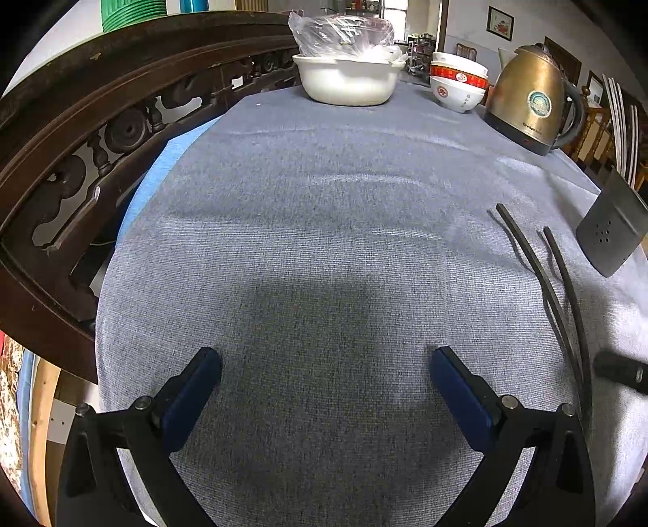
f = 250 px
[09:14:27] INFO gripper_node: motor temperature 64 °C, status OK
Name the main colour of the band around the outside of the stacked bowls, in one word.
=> Red
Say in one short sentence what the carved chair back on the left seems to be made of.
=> It seems to be made of dark wood.
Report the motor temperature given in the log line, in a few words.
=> 64 °C
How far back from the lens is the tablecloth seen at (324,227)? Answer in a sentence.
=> I'd say 0.158 meters.
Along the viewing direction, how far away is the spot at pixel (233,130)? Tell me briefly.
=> Close to 0.260 meters.
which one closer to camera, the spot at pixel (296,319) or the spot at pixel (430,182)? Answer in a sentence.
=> The nearer one is the spot at pixel (296,319).
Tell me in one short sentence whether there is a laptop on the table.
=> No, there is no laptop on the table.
